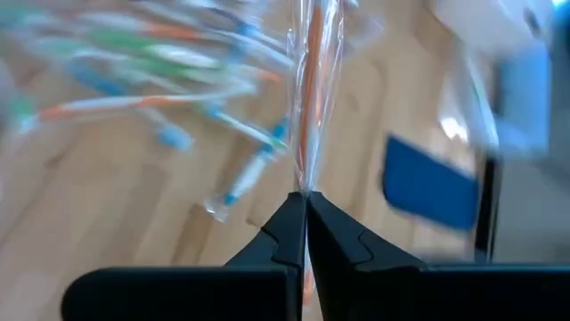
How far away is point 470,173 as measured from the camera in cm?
46.9

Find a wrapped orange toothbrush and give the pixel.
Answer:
(309,81)

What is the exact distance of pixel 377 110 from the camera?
40.7 centimetres

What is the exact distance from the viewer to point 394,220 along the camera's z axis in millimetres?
391

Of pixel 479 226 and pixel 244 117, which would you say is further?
pixel 479 226

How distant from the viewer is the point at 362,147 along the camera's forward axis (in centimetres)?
38.6

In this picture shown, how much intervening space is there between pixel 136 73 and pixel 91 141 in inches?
2.98

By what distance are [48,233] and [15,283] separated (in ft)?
0.131

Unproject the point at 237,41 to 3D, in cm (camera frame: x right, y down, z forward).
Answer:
(-5.2, -13.2, 32.7)

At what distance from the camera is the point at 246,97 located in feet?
1.061

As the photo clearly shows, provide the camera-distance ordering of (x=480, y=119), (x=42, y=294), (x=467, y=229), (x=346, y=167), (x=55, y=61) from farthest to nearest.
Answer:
(x=480, y=119) → (x=467, y=229) → (x=346, y=167) → (x=55, y=61) → (x=42, y=294)

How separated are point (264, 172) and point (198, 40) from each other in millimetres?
158

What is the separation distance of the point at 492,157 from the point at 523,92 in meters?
0.128

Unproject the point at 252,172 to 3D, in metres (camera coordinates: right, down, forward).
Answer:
(-0.033, 0.016, 0.313)

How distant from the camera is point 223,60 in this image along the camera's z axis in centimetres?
31.5

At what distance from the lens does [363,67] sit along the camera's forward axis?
1.341ft

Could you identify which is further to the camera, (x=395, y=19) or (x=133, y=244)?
(x=395, y=19)

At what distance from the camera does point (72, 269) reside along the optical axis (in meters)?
0.238
